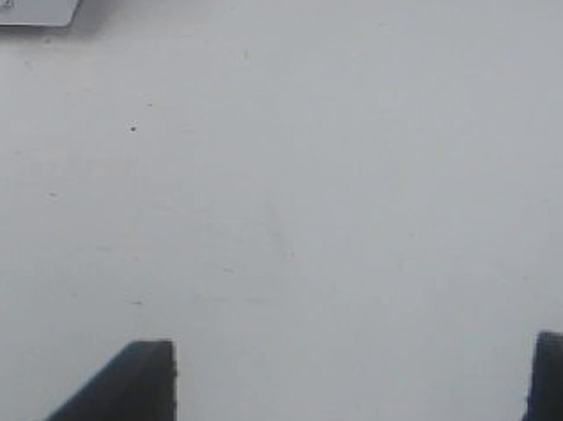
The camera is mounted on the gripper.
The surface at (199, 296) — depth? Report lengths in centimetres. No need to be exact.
About 42 centimetres
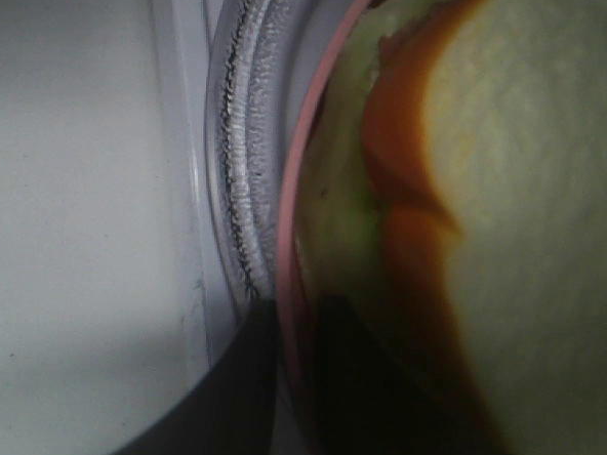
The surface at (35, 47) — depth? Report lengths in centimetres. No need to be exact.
About 16 centimetres
